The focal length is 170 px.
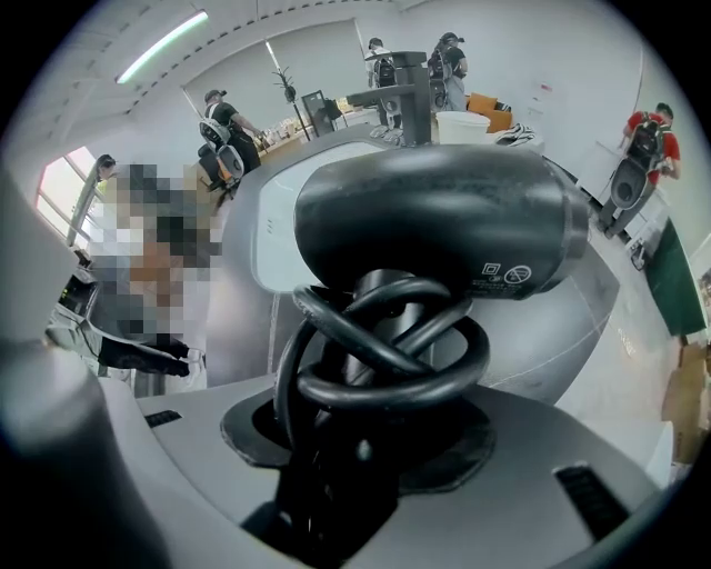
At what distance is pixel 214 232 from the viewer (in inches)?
82.47

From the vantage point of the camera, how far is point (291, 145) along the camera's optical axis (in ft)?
7.84

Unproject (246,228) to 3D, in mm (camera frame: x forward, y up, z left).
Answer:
(277, 112, 212)

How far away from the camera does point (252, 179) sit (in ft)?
1.36

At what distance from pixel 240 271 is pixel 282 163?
15.65 inches

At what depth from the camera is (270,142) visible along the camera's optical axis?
253.5cm

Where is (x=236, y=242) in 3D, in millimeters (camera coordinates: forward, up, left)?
(258, 79, 217)

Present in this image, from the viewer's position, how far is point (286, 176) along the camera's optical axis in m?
0.37

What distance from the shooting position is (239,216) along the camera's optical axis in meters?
0.31

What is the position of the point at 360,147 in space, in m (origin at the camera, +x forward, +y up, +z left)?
(0.346, 0.347, -0.008)

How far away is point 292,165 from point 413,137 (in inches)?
12.71

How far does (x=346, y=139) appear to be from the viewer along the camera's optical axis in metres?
0.39

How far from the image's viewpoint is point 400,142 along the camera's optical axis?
0.912ft

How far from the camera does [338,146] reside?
378 mm
